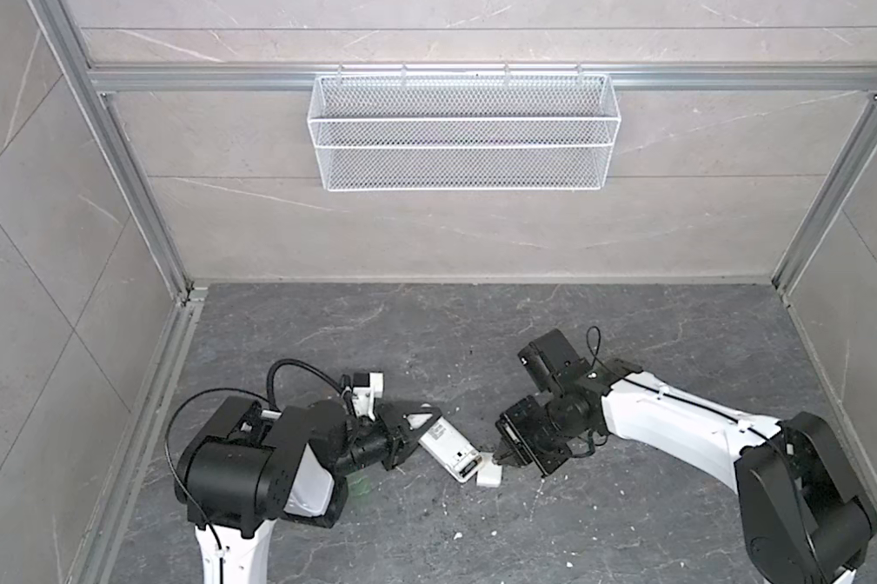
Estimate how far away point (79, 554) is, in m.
0.947
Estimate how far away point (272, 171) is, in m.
1.071
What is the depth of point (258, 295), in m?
1.219
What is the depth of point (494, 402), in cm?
106.1
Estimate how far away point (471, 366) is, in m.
1.106
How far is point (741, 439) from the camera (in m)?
0.544
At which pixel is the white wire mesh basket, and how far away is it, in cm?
(359, 142), 95.5 cm
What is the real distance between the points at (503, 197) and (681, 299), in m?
0.401
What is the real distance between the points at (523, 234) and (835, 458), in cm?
73.8
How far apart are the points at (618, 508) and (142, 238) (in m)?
0.934
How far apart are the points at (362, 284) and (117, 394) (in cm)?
46.4
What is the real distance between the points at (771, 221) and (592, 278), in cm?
33.8
